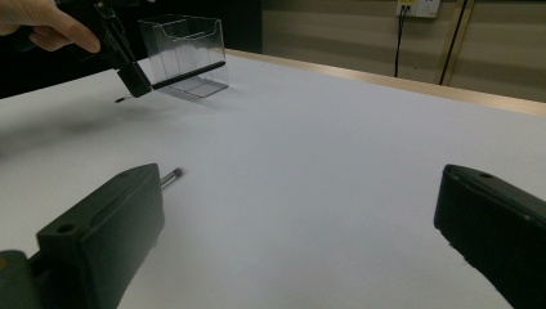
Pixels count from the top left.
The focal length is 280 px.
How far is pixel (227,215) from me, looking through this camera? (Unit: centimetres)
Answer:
22.5 cm
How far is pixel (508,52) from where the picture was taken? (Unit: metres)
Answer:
1.172 m
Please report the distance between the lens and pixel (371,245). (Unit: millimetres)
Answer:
195 mm
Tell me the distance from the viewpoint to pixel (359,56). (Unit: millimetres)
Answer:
1504 mm
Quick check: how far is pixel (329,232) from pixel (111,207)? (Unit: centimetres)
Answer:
17.0 cm
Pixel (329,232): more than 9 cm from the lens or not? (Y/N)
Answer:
Y
